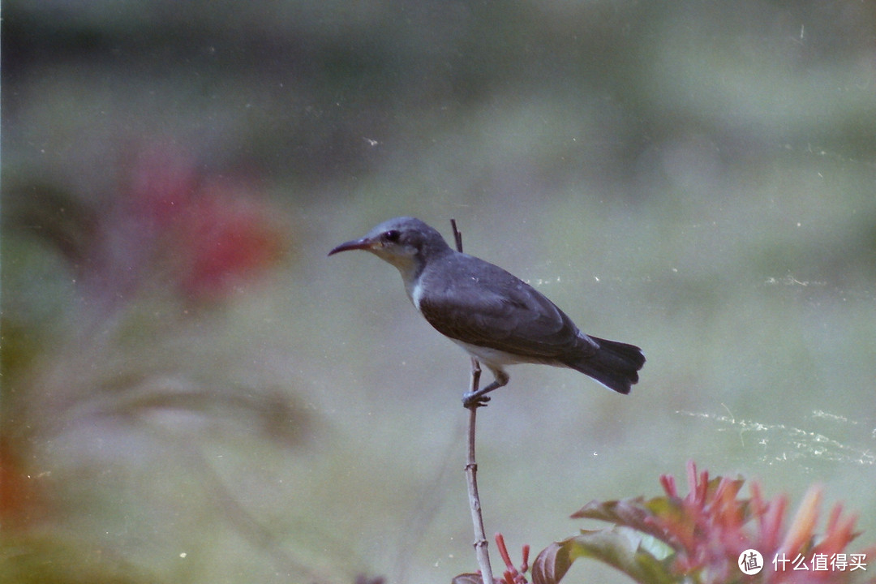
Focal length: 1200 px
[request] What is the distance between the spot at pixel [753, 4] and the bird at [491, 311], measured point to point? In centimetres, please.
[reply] about 12.5 cm
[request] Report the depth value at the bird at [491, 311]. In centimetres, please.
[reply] about 34.0 cm
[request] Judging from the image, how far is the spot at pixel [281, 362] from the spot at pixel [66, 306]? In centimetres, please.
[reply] about 6.7 cm
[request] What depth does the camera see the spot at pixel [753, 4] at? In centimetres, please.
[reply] about 36.3 cm
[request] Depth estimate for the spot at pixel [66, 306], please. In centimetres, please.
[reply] about 36.1 cm
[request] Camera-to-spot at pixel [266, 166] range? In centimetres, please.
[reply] about 36.4 cm
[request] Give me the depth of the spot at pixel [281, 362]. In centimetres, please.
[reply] about 36.4 cm
